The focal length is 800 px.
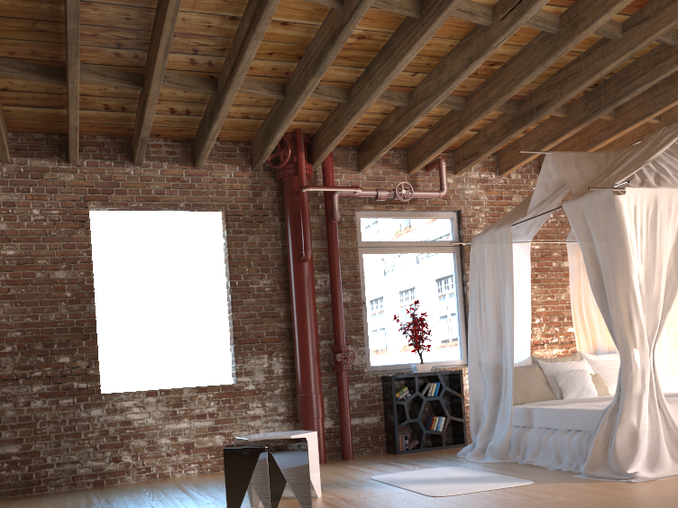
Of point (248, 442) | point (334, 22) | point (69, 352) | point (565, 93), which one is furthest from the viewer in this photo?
point (69, 352)

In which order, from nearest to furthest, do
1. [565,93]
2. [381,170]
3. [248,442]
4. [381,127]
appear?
[248,442], [565,93], [381,127], [381,170]

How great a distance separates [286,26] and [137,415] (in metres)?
3.92

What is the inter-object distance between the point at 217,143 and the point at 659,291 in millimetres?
4753

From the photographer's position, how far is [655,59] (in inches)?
272

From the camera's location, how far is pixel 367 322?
8.74 meters

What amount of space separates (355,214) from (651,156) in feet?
12.0

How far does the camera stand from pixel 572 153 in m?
6.77

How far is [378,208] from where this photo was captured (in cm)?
891

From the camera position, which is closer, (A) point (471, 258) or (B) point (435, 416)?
(A) point (471, 258)

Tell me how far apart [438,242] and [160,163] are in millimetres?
3132

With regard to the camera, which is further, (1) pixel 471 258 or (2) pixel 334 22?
(1) pixel 471 258

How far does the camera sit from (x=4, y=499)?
7201 mm

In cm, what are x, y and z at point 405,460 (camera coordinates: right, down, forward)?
(65, 203, 762)

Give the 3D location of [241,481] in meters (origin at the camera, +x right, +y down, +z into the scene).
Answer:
(-0.61, 1.42, 4.91)

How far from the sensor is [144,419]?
25.5ft

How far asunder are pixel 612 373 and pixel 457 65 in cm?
340

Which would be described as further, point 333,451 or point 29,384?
point 333,451

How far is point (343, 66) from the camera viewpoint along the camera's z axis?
693 cm

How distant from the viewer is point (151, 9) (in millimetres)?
5854

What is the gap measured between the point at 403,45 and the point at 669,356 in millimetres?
4021

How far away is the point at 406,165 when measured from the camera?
359 inches

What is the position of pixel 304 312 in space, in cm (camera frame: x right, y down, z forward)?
(-35, 59, 814)
